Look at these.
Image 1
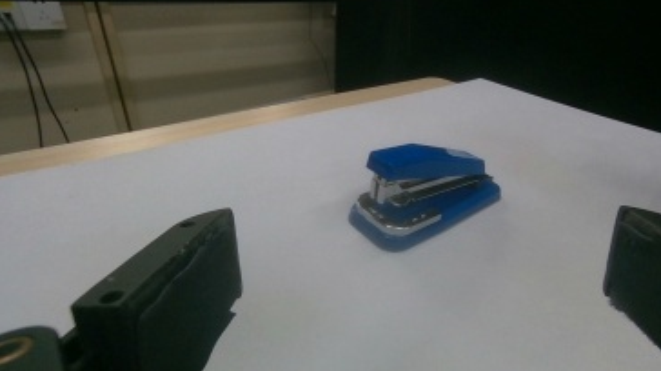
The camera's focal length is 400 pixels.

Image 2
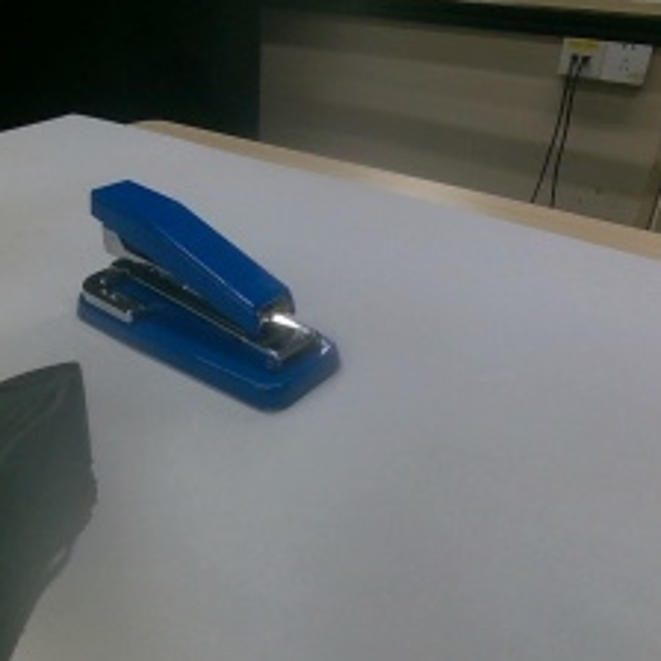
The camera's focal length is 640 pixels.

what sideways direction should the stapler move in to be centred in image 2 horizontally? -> right
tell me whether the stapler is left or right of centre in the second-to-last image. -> right
